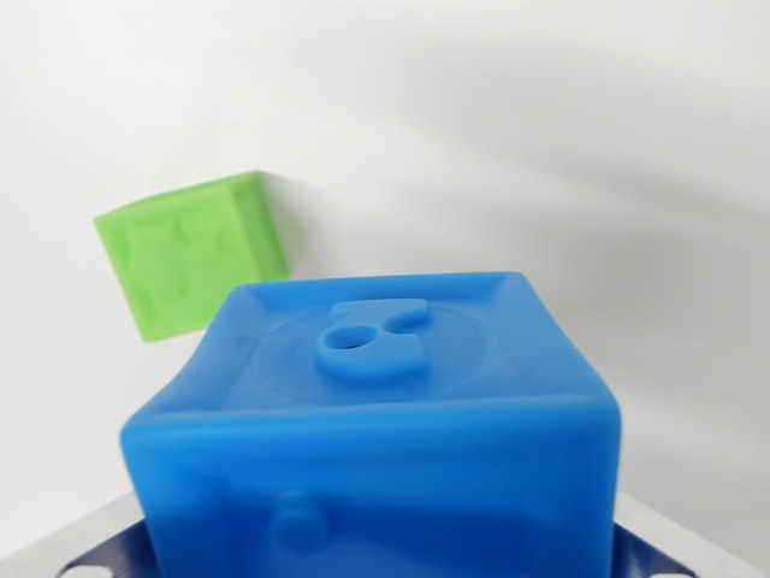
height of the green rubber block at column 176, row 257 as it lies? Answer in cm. 5.4 cm
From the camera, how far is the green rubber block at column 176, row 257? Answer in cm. 25.3 cm
